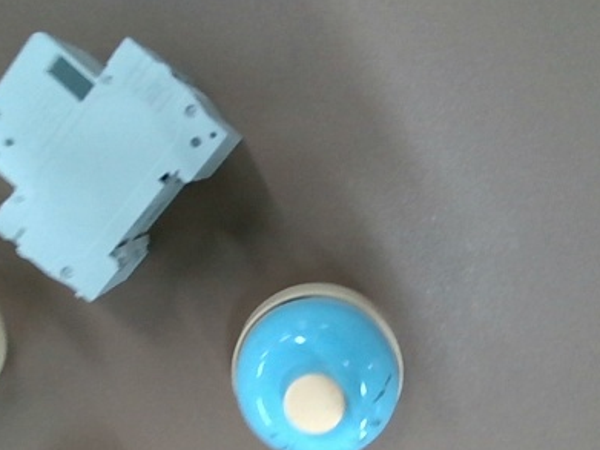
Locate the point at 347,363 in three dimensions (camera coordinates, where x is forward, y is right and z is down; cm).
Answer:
(19.2, 1.6, 4.5)

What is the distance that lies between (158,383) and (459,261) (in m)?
0.13

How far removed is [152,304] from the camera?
0.752 feet

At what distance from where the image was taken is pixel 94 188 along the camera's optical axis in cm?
18.9

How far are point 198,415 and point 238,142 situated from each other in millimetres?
109

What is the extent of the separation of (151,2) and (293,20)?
2.01 inches

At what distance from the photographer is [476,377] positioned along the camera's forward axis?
0.745 ft

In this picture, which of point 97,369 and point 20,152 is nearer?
point 20,152

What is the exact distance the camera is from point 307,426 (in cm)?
18.8

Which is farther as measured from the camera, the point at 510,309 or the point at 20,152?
the point at 510,309

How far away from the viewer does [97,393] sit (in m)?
0.23

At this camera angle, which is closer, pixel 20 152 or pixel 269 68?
pixel 20 152

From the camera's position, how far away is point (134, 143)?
18.7 cm

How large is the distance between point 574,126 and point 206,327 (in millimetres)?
153

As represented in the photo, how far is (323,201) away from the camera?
222 mm

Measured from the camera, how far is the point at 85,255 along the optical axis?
19.2 centimetres

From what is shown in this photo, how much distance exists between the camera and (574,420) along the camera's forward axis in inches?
8.94

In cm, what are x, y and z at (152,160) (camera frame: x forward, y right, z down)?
(18.8, -4.6, -2.0)

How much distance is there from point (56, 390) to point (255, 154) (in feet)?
0.41

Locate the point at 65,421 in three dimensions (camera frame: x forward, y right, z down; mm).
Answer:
(236, -98, 82)

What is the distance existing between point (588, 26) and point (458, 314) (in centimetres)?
10.9
